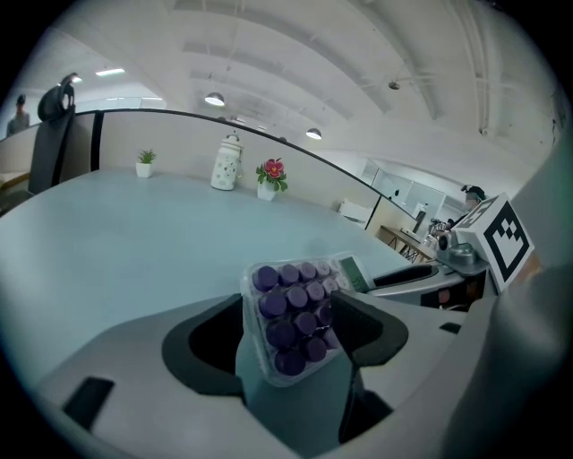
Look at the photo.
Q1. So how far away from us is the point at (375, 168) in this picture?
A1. about 437.4 cm

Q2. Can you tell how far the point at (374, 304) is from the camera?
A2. about 6.7 cm

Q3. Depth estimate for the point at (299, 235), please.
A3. about 30.8 cm

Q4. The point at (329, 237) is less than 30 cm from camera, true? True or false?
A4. false

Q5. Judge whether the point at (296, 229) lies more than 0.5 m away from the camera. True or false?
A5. false

